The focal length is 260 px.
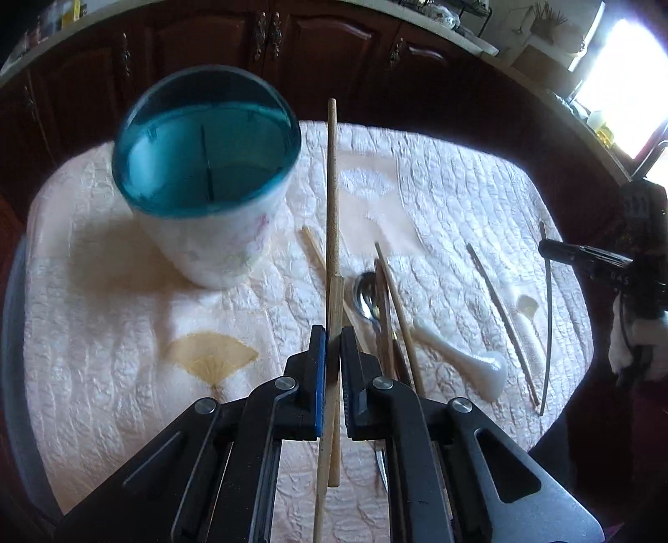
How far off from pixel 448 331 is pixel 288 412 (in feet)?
0.714

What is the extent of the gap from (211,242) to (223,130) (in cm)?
9.6

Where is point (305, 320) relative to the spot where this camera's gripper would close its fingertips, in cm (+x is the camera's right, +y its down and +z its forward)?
(-2.1, 0.4, 8.2)

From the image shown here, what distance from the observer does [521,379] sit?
22.7 cm

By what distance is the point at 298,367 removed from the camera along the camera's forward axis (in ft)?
0.299

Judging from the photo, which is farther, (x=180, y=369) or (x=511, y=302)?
(x=511, y=302)

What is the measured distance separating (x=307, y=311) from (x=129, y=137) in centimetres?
19.4

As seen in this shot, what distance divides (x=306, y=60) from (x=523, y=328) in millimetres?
865

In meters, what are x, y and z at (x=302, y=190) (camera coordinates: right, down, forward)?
(-0.030, -0.090, 0.269)

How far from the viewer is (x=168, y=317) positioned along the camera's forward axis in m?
0.180

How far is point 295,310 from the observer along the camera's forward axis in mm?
215

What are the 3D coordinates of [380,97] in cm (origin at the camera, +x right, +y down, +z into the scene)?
(18.7, -65.6, 79.1)

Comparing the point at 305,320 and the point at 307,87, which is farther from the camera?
the point at 307,87

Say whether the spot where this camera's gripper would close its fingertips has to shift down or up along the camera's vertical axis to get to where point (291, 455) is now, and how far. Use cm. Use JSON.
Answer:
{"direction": "down", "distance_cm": 9.9}

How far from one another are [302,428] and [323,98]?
0.940 m

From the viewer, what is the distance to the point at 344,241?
0.260 metres

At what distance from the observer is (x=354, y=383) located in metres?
0.083

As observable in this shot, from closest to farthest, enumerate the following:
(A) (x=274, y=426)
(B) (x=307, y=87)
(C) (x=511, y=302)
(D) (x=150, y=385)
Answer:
(A) (x=274, y=426) → (D) (x=150, y=385) → (C) (x=511, y=302) → (B) (x=307, y=87)

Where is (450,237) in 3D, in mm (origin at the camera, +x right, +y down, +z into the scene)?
(157, -46, 309)

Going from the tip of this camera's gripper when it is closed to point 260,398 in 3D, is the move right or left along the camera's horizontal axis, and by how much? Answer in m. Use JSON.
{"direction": "left", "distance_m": 0.022}

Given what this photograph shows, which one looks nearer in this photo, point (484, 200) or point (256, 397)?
point (256, 397)

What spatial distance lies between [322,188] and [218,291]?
0.512 feet

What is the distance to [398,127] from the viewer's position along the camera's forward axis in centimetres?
94.3

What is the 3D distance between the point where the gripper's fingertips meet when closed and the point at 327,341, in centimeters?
1.4

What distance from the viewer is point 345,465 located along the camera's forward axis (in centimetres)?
15.7

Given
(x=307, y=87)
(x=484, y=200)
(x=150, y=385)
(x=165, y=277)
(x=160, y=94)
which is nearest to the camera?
(x=160, y=94)

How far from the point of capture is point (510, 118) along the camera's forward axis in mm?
627
